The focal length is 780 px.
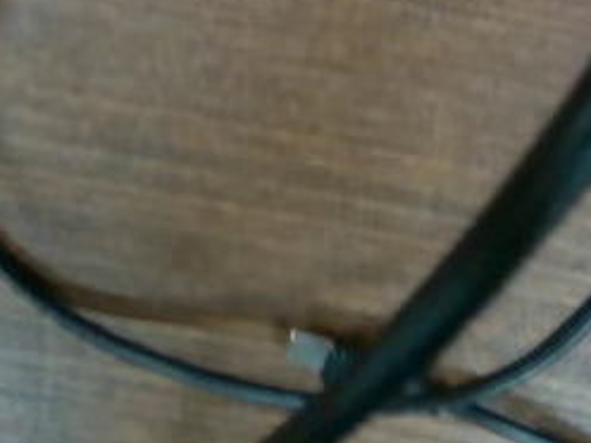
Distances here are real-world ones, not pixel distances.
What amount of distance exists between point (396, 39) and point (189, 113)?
3.5 centimetres

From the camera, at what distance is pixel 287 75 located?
128 mm

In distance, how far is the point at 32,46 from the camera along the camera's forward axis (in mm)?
126

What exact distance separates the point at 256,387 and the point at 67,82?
0.06 metres

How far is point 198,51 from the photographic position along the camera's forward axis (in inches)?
4.98

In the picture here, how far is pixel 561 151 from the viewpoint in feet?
0.43

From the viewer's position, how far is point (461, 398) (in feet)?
0.46

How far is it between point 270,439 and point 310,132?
57 millimetres

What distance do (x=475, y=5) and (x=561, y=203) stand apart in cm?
3.5

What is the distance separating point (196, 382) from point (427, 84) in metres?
0.07

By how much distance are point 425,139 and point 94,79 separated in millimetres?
55

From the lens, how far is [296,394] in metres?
0.14

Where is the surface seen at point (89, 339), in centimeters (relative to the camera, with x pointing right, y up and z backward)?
(-3.7, -2.1, -13.5)

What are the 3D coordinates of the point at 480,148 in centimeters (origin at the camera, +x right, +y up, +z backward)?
(3.0, 1.2, -13.1)

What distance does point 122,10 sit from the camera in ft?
0.41

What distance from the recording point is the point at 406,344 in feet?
0.45

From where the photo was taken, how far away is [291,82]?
0.13 metres

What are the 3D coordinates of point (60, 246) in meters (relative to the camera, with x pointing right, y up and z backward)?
(-0.041, -0.004, -0.133)
